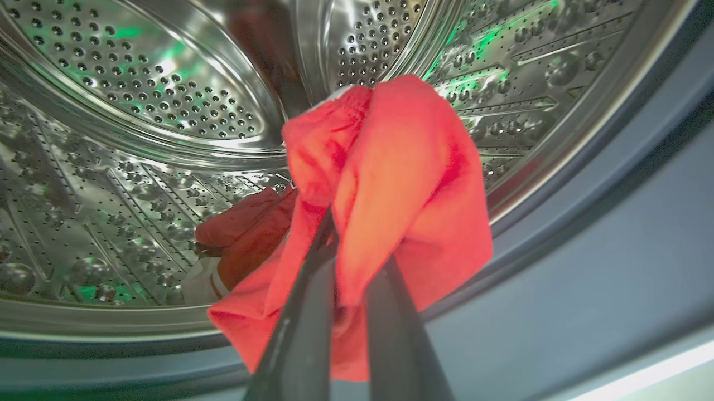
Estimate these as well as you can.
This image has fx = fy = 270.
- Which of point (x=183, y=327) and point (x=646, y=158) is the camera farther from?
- Point (x=183, y=327).
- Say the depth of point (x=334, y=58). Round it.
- 38 centimeters.
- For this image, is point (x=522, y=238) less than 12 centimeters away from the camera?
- No.
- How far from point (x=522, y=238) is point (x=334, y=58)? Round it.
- 33 centimeters.
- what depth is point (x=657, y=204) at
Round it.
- 12 centimeters.
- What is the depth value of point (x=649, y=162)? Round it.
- 12 centimeters.
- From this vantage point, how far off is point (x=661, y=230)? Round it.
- 11 centimeters.
